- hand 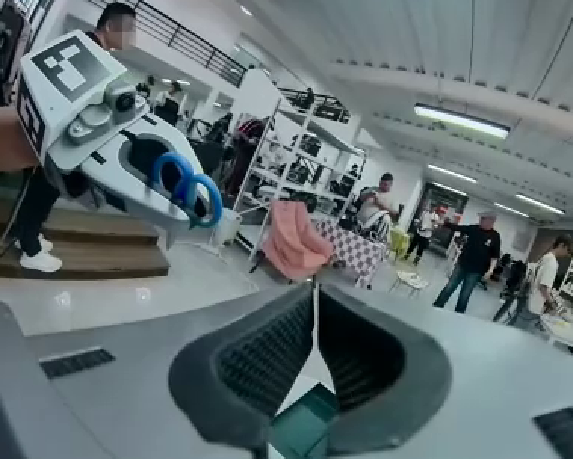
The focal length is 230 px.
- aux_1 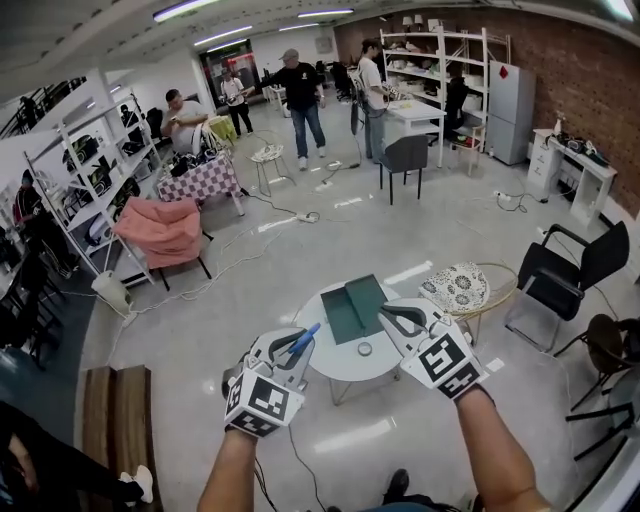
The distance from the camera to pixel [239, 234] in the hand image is 16.4 ft.
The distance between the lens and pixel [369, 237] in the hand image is 14.6 ft.
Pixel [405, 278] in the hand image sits 14.1 ft from the camera.
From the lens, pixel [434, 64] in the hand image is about 9.2 ft away.
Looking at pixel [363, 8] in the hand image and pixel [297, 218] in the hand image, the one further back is pixel [297, 218] in the hand image.
